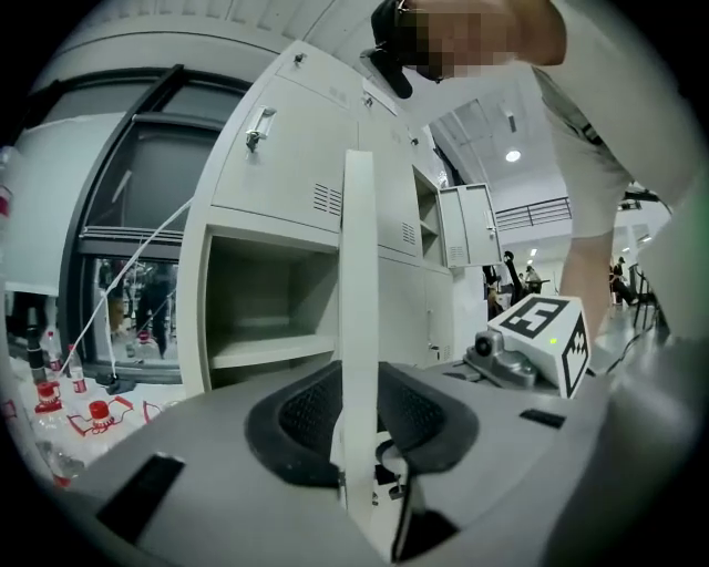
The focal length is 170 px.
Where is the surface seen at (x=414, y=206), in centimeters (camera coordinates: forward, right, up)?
(55.9, 20.7, 27.7)

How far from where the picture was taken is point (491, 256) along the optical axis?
0.63m

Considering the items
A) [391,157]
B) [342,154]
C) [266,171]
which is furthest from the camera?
[391,157]

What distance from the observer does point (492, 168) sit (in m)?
4.09

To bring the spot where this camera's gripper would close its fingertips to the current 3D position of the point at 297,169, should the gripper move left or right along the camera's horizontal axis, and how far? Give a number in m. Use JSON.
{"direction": "left", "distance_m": 0.127}

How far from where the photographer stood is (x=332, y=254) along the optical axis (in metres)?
0.36

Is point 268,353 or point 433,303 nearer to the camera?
point 268,353

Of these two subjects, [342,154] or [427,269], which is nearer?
[342,154]

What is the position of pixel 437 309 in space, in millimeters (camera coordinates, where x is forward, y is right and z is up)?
(601, 303, -103)

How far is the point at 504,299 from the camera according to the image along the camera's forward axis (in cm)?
298.4

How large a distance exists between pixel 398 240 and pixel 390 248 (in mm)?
47

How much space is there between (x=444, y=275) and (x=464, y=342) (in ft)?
1.19

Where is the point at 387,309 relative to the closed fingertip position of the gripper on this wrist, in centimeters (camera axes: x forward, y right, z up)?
(30.6, 6.7, -1.5)

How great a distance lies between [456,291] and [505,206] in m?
6.58

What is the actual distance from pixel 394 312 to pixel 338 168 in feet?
1.27

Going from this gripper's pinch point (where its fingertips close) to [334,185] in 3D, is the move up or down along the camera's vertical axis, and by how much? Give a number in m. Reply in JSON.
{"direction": "up", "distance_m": 0.269}

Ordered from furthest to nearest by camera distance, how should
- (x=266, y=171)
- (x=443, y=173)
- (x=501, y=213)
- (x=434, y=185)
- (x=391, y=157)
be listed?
(x=501, y=213)
(x=443, y=173)
(x=434, y=185)
(x=391, y=157)
(x=266, y=171)

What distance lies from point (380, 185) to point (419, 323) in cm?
43.8

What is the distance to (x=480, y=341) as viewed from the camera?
0.456 ft

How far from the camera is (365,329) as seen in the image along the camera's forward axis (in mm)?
105

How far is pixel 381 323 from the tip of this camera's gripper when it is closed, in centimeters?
29.7

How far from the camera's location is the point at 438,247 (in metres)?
0.78

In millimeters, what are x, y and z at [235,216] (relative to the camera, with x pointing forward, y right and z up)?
(215, -189, 102)

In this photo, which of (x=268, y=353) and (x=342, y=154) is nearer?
(x=268, y=353)

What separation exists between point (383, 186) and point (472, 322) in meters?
0.77

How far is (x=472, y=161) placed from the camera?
3.94 meters

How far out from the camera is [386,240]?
433mm
